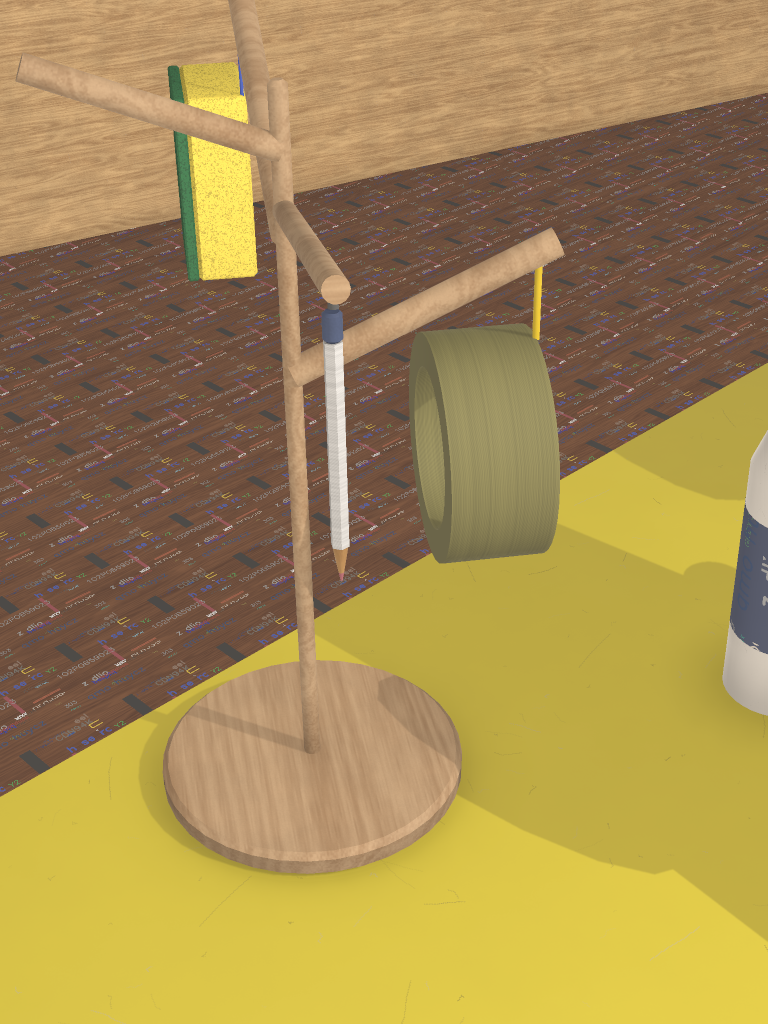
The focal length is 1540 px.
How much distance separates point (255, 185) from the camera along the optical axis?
3.717 metres

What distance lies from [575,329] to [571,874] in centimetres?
245.8

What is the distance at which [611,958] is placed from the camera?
2.255 feet

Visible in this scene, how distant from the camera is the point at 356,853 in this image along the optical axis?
0.729 m

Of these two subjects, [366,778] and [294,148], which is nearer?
[366,778]

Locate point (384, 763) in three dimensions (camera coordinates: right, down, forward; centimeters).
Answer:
(0.0, 12.7, 77.8)

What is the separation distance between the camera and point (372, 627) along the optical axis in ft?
2.951

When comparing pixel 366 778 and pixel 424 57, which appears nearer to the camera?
pixel 366 778

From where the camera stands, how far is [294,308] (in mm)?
653

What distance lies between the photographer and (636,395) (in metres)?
2.867

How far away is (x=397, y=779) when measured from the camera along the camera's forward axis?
76.8 cm

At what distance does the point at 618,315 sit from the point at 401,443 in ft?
2.255

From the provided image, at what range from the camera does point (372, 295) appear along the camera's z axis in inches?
128.52

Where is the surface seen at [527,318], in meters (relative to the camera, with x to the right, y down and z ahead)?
(0.295, -0.398, 3.157)

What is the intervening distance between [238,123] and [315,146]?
3228 mm

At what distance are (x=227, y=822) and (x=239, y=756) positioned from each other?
0.048 meters

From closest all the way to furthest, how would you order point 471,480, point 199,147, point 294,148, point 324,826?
point 471,480 < point 324,826 < point 199,147 < point 294,148
